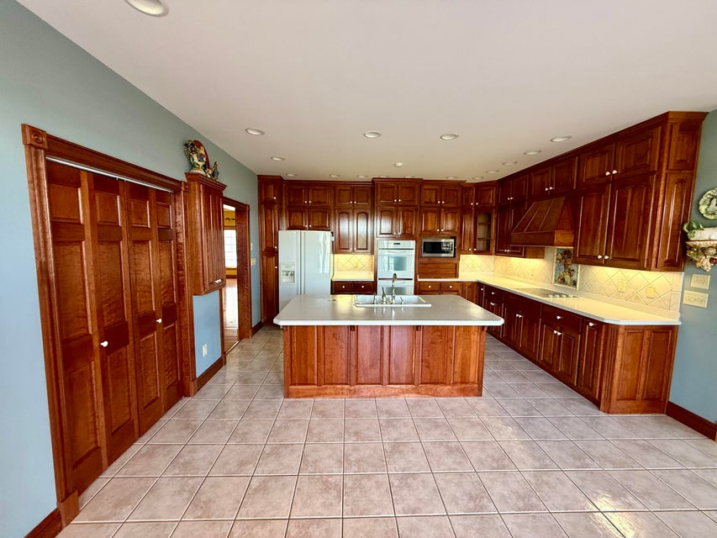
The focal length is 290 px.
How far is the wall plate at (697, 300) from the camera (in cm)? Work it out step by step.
Edges: (682, 296), (707, 301)
True span ≈ 22.7 cm
Span in pixels = √((707 - 682)² + (301 - 296)²) = 25 px
Distance = focal length · true span / span in pixels = 290 · 22.7 / 25 = 263.3 cm
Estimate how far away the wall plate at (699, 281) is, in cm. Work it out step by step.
Edges: (690, 281), (710, 281)
True span ≈ 17.7 cm
Span in pixels = 710 - 690 = 20 px
Distance = focal length · true span / span in pixels = 290 · 17.7 / 20 = 256.6 cm
